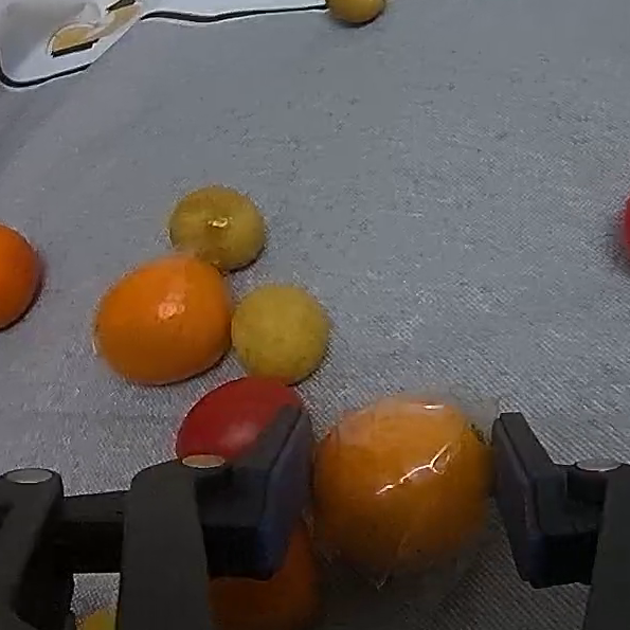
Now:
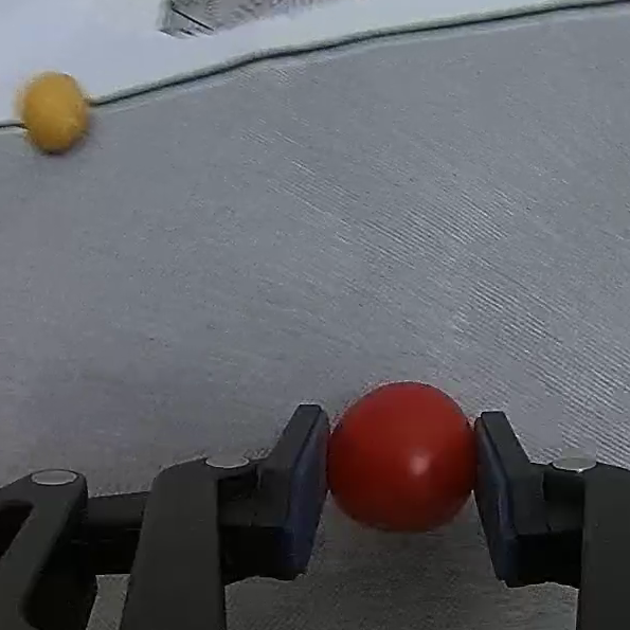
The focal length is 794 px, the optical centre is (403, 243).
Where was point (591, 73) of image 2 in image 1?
out of view
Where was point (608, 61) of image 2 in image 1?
out of view
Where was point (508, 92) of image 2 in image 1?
out of view
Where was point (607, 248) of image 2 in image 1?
out of view
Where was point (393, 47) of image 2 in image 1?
out of view
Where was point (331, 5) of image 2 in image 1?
out of view
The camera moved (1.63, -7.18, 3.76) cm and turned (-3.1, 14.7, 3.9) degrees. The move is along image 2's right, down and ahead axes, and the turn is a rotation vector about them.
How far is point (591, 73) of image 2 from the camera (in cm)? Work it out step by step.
Match in image 1: out of view, so can't triangulate
Depth by eye ~ 24.9 cm
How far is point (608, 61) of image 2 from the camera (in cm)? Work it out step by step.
Match in image 1: out of view, so can't triangulate
Depth by eye ~ 25.0 cm
